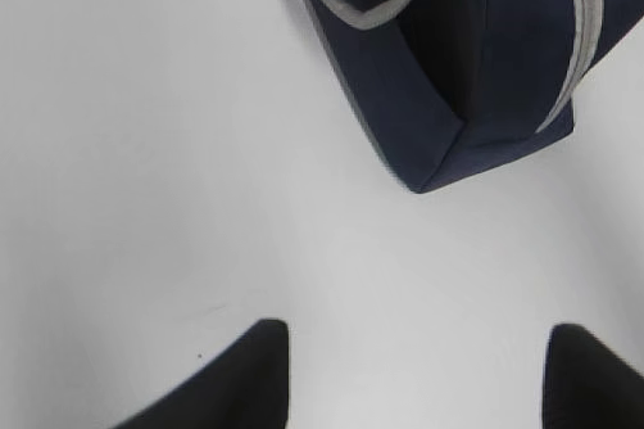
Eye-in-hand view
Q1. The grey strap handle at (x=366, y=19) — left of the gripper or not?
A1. Yes.

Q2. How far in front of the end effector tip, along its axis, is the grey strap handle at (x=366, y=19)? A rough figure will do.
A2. 33 cm forward.

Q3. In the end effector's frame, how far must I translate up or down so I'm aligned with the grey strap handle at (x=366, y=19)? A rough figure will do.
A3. 4 cm up.

